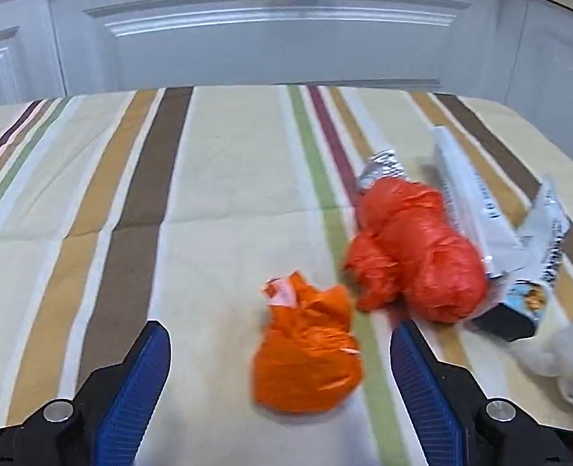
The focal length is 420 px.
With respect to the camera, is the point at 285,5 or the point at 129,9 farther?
the point at 285,5

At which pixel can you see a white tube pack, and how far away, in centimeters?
(467, 193), 22.6 centimeters

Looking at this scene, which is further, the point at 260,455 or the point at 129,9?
the point at 129,9

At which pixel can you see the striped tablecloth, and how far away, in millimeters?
(77, 220), 243 millimeters

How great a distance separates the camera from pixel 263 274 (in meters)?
0.217

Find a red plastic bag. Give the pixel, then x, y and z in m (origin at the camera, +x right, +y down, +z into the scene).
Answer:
(408, 253), at (0.055, 0.010, 0.183)

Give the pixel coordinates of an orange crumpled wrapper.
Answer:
[305, 349]

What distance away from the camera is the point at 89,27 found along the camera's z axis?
0.520 m

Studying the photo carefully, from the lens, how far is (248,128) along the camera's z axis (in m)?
0.338

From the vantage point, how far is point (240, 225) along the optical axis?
24.5 centimetres

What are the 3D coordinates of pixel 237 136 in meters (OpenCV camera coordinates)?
(-0.039, -0.077, 0.326)

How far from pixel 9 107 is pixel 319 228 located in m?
0.396

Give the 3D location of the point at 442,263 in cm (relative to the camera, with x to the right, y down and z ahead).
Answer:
(6.7, 1.3, 17.0)

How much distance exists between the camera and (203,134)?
12.95 inches

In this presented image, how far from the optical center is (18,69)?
0.508 m

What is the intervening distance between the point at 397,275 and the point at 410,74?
64.1 centimetres

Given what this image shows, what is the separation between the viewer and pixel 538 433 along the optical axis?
67mm

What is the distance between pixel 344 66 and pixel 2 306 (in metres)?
0.634

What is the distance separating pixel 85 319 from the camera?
0.188 meters

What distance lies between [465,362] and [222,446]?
114 millimetres

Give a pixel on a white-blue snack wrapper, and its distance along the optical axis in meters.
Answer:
(535, 263), 0.190 meters

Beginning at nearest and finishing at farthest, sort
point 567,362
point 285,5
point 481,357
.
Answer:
1. point 567,362
2. point 481,357
3. point 285,5
